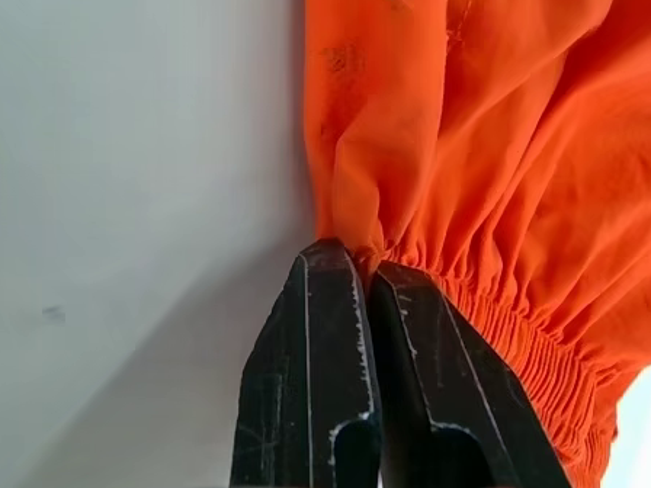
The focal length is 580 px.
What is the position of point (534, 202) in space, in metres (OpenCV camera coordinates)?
(0.044, -0.009, 0.121)

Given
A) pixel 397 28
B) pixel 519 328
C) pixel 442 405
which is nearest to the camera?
pixel 442 405

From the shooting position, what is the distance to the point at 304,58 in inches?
3.79

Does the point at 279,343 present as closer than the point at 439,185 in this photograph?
Yes

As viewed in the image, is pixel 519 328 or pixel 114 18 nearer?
pixel 114 18

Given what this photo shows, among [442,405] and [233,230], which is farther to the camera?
[233,230]

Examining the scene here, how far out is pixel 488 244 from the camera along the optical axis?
4.58 inches

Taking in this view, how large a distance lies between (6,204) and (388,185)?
0.055 meters

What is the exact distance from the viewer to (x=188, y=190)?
0.304ft

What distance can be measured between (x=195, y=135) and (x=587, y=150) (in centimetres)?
9.0

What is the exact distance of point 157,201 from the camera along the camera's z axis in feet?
0.296

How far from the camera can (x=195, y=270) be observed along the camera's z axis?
96 millimetres

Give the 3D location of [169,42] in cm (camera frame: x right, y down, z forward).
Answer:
(-2.3, -3.0, 8.4)

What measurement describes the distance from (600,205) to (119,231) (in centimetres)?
10.5

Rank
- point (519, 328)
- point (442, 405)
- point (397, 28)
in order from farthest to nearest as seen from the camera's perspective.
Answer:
point (519, 328), point (397, 28), point (442, 405)

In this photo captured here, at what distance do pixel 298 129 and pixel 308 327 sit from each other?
44mm

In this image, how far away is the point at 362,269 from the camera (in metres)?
0.089

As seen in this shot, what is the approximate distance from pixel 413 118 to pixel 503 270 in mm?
50

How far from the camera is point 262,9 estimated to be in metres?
0.093

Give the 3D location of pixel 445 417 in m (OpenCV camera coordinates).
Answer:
(0.013, 0.018, 0.061)

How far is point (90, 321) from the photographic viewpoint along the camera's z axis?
8.7cm

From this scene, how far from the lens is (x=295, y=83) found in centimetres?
9.8
